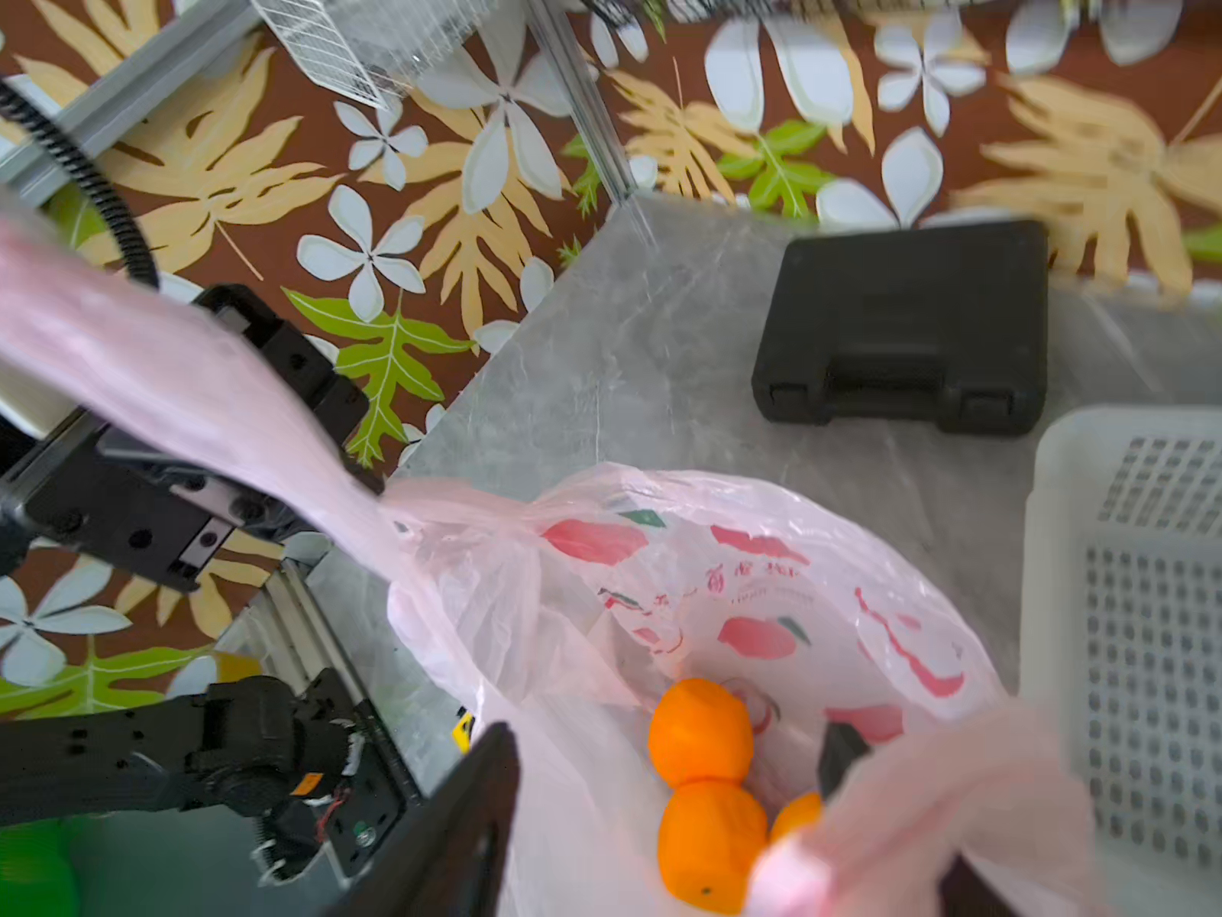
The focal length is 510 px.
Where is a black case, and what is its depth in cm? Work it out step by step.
Position in the image: (909, 319)
Edges: (898, 418), (900, 231)
Apparent size = sqrt((900 - 898)**2 + (418 - 231)**2) = 187 px
Real size ~ 17.6 cm
Depth = focal length * real size / apparent size = 510 * 17.6 / 187 = 48.0 cm
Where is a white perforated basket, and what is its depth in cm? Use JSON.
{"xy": [1210, 641], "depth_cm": 32.6}
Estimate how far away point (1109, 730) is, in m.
0.326
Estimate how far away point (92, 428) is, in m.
0.163
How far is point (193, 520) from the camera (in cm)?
19.1
